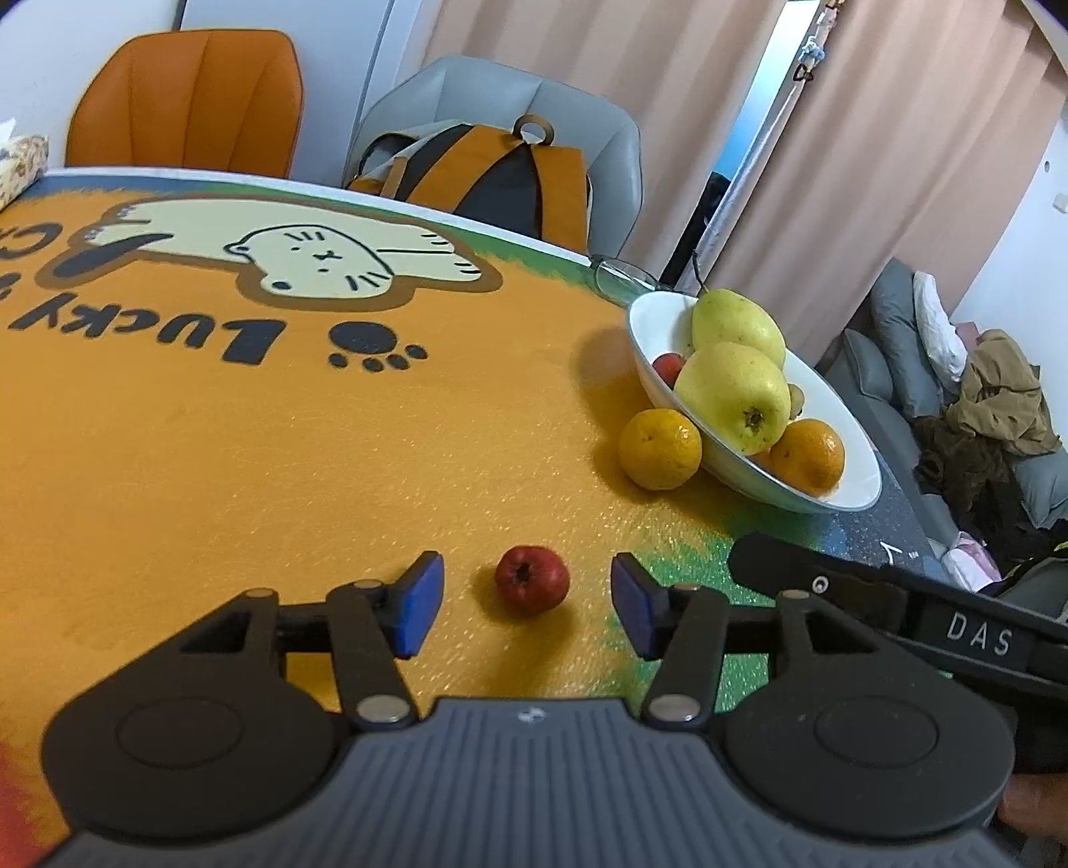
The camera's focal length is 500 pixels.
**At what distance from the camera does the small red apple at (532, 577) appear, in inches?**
Approximately 6.4 inches.

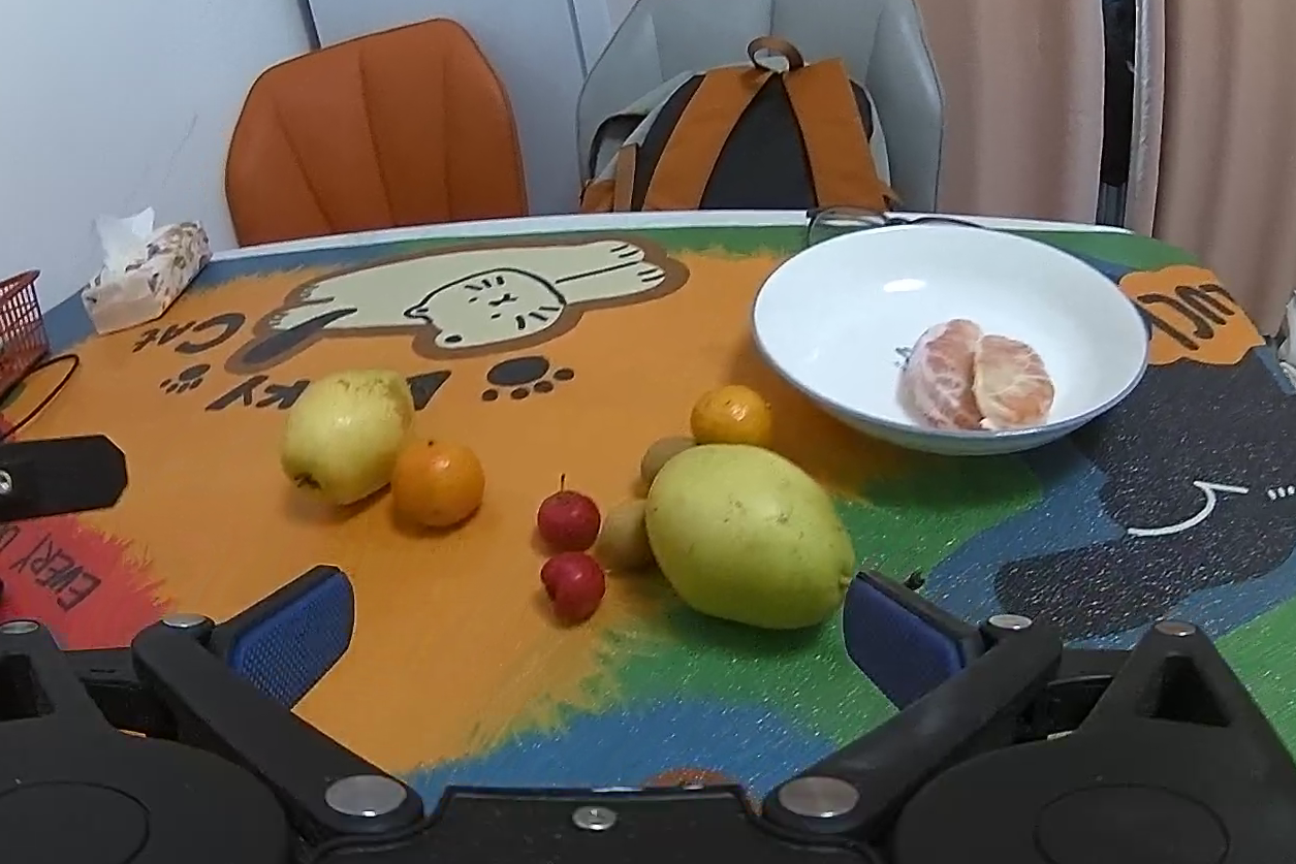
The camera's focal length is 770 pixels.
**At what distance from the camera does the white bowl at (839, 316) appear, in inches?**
Approximately 16.2 inches.

